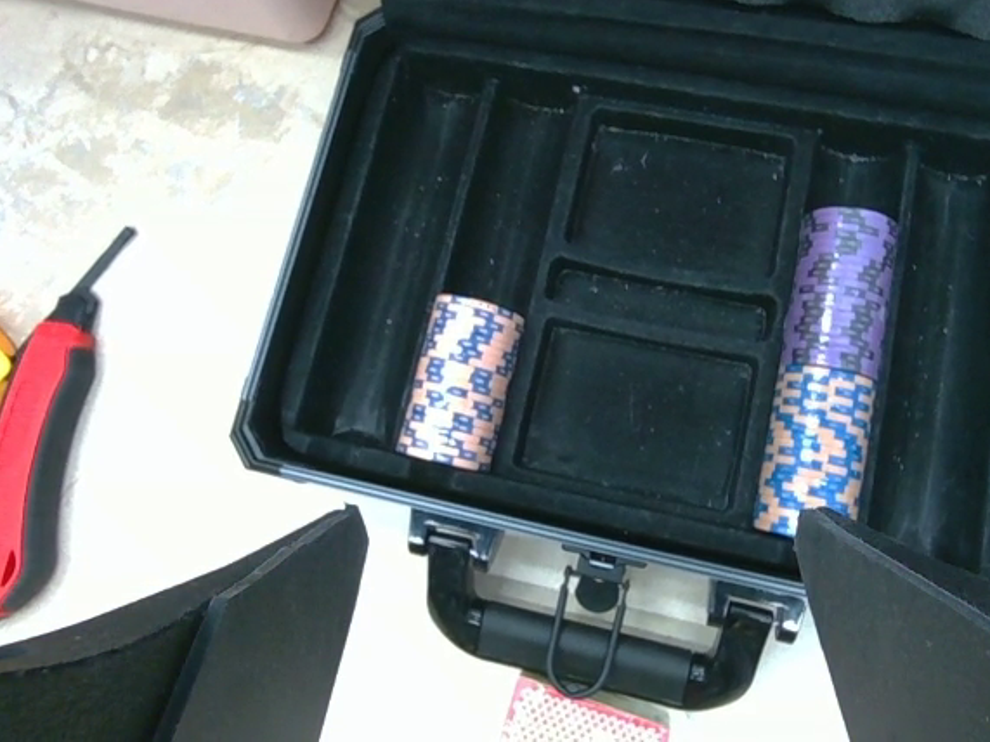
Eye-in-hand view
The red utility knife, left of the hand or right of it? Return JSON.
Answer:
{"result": "left"}
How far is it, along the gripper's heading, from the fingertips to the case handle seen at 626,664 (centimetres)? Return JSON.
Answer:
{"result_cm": 5.2}
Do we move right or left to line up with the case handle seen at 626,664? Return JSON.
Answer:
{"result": "right"}
